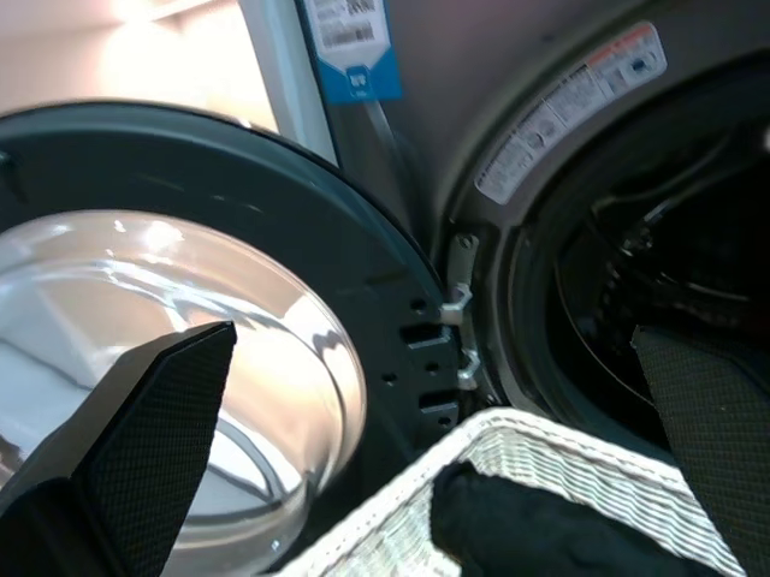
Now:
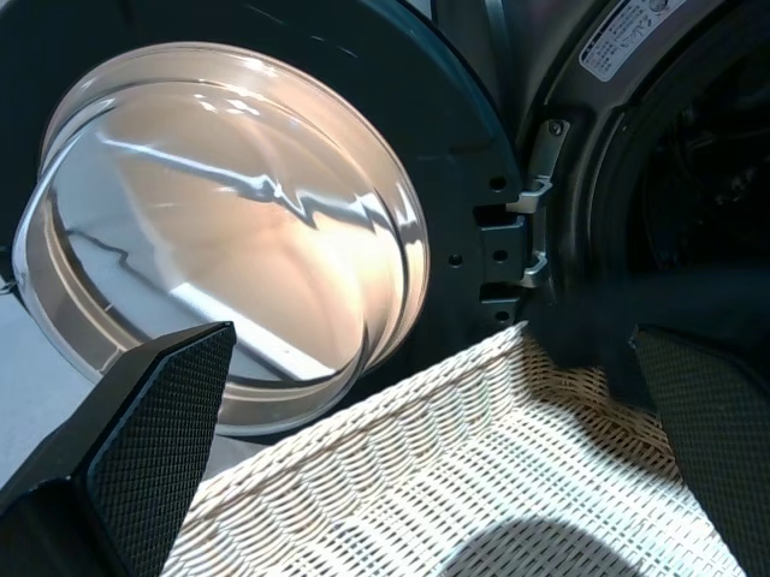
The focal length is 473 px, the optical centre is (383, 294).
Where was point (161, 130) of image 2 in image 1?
[65, 302]
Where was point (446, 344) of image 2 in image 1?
[393, 454]
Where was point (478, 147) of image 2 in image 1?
[393, 275]
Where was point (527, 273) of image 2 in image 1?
[462, 376]
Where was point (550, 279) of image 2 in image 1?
[485, 375]
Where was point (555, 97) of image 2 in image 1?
[460, 216]
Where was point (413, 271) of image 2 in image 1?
[348, 393]
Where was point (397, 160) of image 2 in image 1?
[317, 296]
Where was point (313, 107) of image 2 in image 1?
[223, 260]
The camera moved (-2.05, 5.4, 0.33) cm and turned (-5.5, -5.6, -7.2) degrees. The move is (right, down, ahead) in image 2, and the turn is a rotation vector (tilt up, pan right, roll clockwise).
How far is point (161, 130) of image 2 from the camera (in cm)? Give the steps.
Same point in image 1: (65, 302)
Lens distortion: small
With the camera's turn undone = (65, 302) rotated by (5.5, 5.6, 7.2) degrees = (130, 222)
Disparity in y = 222 − 130 = 92 px
Pixels from centre = 222 − 294 = -72 px
Depth = (focal length × move down − pixels from centre × move ahead) ÷ disparity = (473 × 5.4 − (-72) × 0.33) ÷ 92 = (2554.2 − (-23.76)) ÷ 92 = 2577.96 ÷ 92 = 28.0 cm
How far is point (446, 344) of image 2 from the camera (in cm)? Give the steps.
Same point in image 1: (393, 454)
Lens distortion: small
With the camera's turn undone = (393, 454) rotated by (5.5, 5.6, 7.2) degrees = (422, 408)
Disparity in y = 408 − 344 = 64 px
Pixels from centre = 408 − 294 = 114 px
Depth = (focal length × move down − pixels from centre × move ahead) ÷ disparity = (473 × 5.4 − 114 × 0.33) ÷ 64 = (2554.2 − 37.62) ÷ 64 = 2516.58 ÷ 64 = 39.3 cm
